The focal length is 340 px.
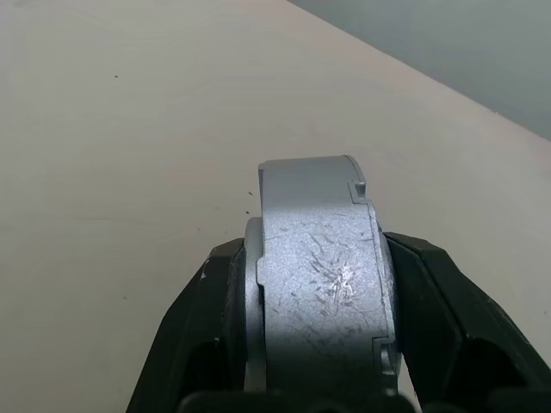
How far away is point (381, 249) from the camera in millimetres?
82

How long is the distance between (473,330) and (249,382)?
0.048m

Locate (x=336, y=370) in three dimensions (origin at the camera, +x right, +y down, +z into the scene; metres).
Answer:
(0.012, 0.033, 0.069)

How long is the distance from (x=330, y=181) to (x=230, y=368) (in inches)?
2.19

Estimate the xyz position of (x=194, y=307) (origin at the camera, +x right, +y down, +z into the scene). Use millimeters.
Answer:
(-17, 20, 67)

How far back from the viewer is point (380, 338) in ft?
0.235

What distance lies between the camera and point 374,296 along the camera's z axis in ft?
0.246

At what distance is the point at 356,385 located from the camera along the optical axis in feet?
0.226

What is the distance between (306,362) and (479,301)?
0.036 meters

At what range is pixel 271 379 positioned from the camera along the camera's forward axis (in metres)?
0.070

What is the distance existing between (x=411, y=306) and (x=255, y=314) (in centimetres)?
3.5

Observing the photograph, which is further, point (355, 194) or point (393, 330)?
point (355, 194)

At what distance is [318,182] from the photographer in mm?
97

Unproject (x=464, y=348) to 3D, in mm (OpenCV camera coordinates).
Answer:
(33, 25, 60)

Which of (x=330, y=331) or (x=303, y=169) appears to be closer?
(x=330, y=331)

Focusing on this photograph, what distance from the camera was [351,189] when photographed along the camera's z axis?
0.094 meters

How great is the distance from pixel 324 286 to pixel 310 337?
0.037 feet

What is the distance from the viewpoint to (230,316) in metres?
0.068

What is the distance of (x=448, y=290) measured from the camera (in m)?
0.066

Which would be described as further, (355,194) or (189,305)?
(355,194)

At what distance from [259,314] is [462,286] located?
43mm
